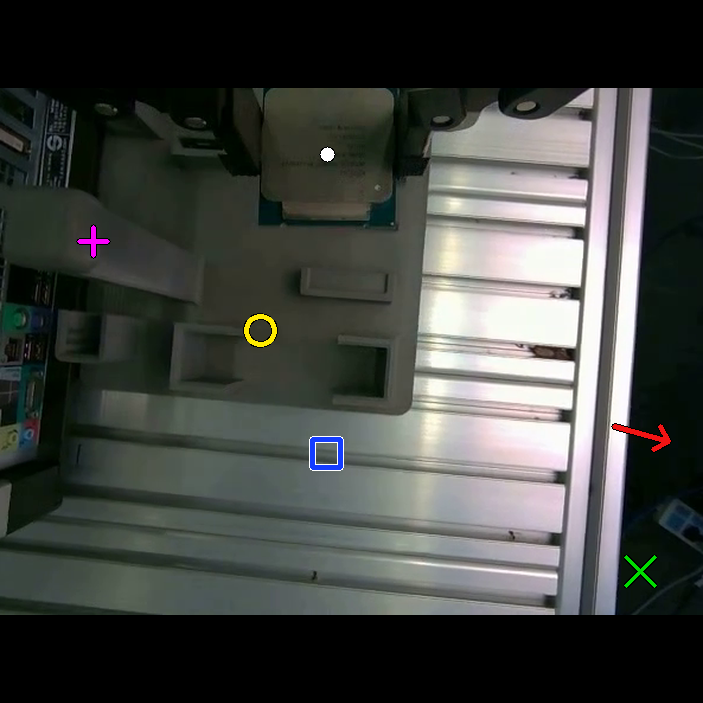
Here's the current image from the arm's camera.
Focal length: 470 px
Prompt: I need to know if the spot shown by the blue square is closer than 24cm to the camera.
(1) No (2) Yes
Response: (1) No

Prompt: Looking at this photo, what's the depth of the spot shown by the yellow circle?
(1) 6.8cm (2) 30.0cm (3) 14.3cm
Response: (2) 30.0cm

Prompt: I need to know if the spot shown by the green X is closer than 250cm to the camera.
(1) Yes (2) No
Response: (1) Yes

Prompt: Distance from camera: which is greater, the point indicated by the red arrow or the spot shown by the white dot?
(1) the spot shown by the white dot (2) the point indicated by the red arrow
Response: (2) the point indicated by the red arrow

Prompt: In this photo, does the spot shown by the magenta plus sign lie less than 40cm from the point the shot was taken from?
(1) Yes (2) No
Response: (1) Yes

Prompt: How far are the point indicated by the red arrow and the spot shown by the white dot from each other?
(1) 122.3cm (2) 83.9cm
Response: (1) 122.3cm

